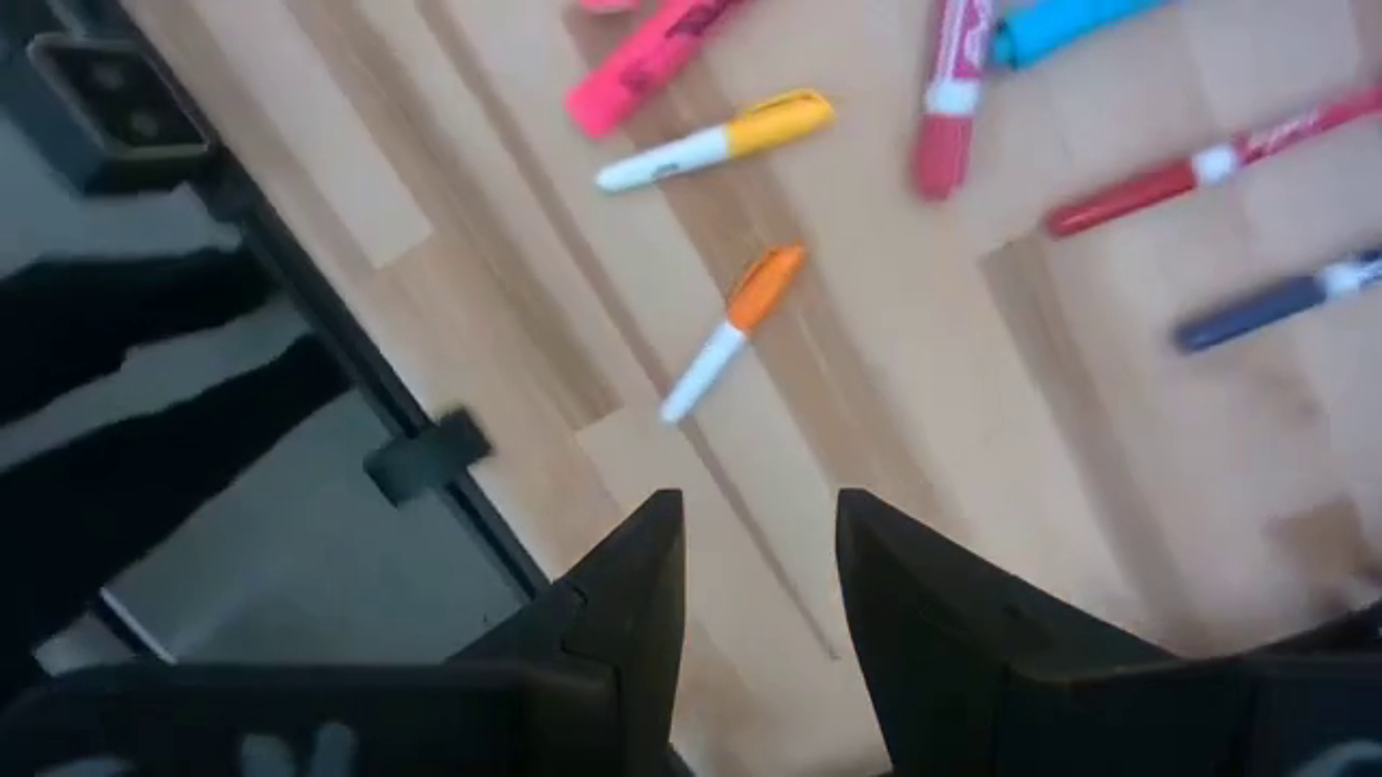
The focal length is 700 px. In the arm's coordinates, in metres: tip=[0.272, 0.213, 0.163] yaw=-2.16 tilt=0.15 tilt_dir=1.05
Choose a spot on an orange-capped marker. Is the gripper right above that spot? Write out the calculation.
Orange-capped marker: at (756, 298)
Going straight down, the gripper lands at: (789, 285)
Error right in the image ≈ -0.012 m
Error up in the image ≈ -0.005 m
Image right, in the arm's axes = (cos(yaw), sin(yaw)) = (cos(-2.16), sin(-2.16)) = (-0.556, -0.831)
Image up, in the arm's axes = (-sin(yaw), cos(yaw)) = (0.831, -0.556)
Move = error right · image right + error up · image up = -0.012 · (-0.556, -0.831) + (-0.005) · (0.831, -0.556) = (0.003, 0.013) m
Target = tip + move = (0.272, 0.213) + (0.003, 0.013) = (0.275, 0.226) m
Distance to move = √(0.003² + 0.013²) = 0.013 m
Lined up (within 0.02 m)? 0.013 < 0.02, so yes
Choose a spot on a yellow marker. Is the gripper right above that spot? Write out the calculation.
Yellow marker: at (793, 115)
Going straight down, the gripper lands at: (789, 285)
Error right in the image ≈ -0.002 m
Error up in the image ≈ 0.059 m
Image right, in the arm's axes = (cos(yaw), sin(yaw)) = (cos(-2.16), sin(-2.16)) = (-0.556, -0.831)
Image up, in the arm's axes = (-sin(yaw), cos(yaw)) = (0.831, -0.556)
Move = error right · image right + error up · image up = -0.002 · (-0.556, -0.831) + 0.059 · (0.831, -0.556) = (0.050, -0.031) m
Target = tip + move = (0.272, 0.213) + (0.050, -0.031) = (0.322, 0.182) m
Distance to move = √(0.050² + (-0.031)²) = 0.059 m
Lined up (within 0.02 m)? 0.059 ≥ 0.02, so no
